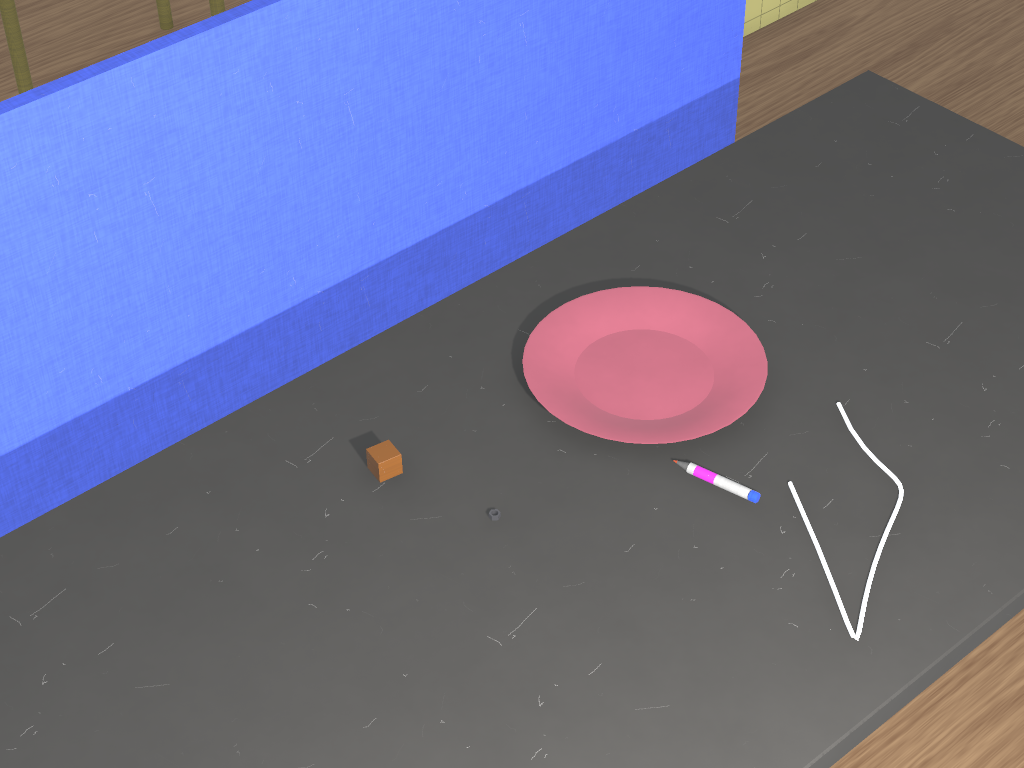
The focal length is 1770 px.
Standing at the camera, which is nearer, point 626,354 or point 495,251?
point 626,354

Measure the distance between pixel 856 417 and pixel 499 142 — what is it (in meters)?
0.639

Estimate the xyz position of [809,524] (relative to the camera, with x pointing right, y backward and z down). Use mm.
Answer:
(269, -1606, 127)

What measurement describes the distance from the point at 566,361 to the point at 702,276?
209 millimetres

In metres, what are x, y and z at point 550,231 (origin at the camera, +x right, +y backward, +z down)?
(0.050, -2.300, -0.198)

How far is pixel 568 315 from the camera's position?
1820 millimetres

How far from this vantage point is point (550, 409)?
1.705 metres

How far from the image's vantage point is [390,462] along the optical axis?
1652 mm

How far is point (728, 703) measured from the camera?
1457 mm

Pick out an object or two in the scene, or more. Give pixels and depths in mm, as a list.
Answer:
- block (384,461): 1647 mm
- pen (720,481): 1643 mm

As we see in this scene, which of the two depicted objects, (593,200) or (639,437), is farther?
(593,200)

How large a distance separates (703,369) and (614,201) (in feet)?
2.083

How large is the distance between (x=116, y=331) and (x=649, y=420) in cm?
58.5

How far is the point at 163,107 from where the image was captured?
1777mm

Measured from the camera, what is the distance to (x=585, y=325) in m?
1.817

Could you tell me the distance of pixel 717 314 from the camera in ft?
5.959

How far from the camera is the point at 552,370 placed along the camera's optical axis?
176.2 centimetres

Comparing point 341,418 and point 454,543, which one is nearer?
point 454,543
